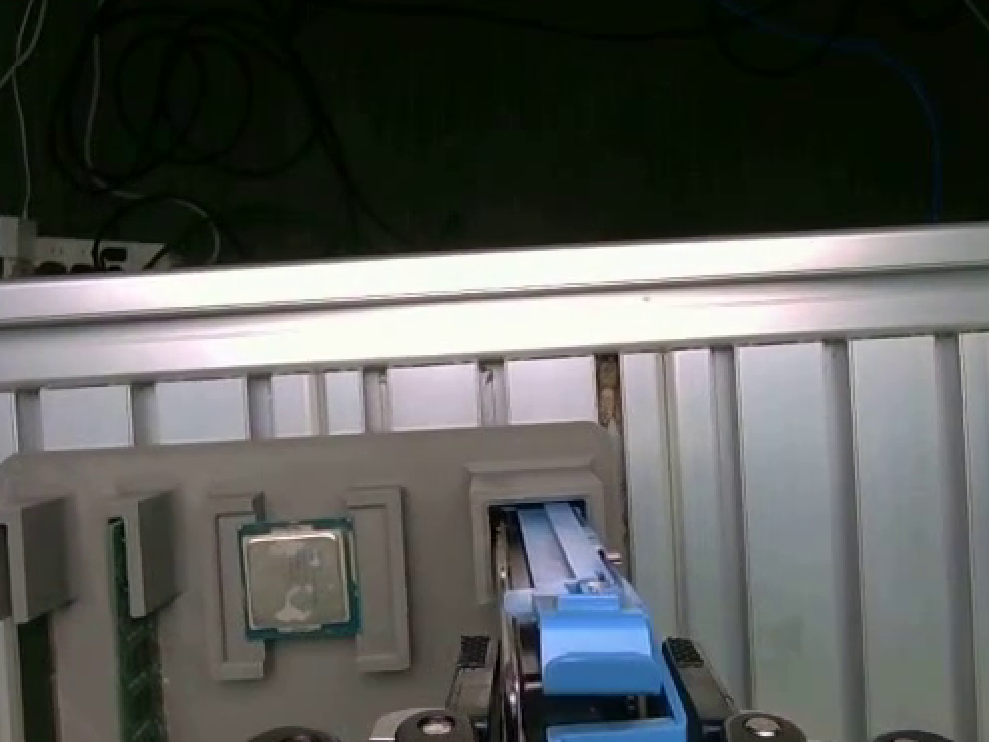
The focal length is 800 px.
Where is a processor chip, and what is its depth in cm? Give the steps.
Position in the image: (301, 578)
Edge pixels: (241, 581), (355, 575)
Span in pixels = sqrt((355 - 241)**2 + (581 - 575)**2) = 114 px
Physical span ~ 3.7 cm
Distance from the camera = focal length * physical span / span in pixels = 800 * 3.7 / 114 = 26.0 cm
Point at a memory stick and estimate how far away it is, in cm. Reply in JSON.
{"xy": [137, 678], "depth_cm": 24.8}
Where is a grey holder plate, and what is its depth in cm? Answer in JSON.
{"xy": [185, 476], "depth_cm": 26.2}
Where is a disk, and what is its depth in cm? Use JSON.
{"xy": [588, 726], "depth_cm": 11.6}
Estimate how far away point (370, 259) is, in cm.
27.3
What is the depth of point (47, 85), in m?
1.10
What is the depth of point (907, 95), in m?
1.14
